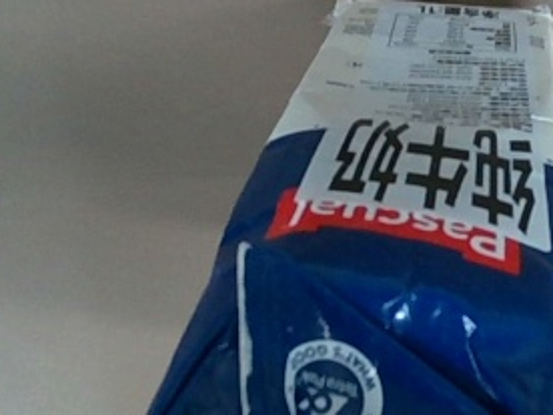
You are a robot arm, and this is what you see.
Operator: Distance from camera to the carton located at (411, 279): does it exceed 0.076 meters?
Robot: yes
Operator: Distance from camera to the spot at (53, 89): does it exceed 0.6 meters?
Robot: no
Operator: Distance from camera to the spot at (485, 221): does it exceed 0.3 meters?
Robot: no
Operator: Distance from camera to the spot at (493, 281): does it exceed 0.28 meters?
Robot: no
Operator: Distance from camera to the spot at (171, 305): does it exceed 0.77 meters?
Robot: no
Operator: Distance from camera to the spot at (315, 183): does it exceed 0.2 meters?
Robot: no
